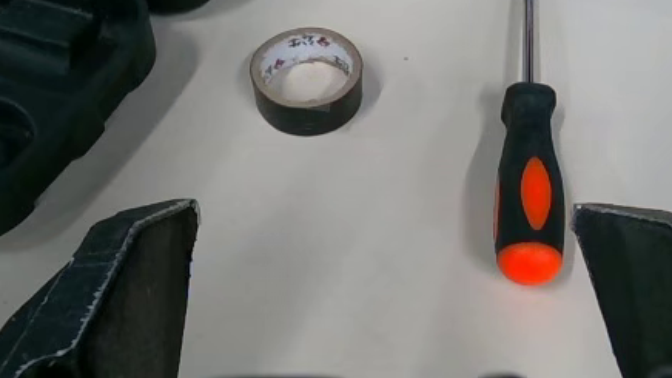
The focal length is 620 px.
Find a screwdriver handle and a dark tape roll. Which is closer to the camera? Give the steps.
Screwdriver handle: pixel (530, 212), depth ≈ 20.8 cm
Dark tape roll: pixel (298, 47), depth ≈ 27.9 cm
Compare the depths: 20.8 < 27.9
Answer: screwdriver handle
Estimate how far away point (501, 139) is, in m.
0.26
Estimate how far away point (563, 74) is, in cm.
27.7
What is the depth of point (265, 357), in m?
0.21
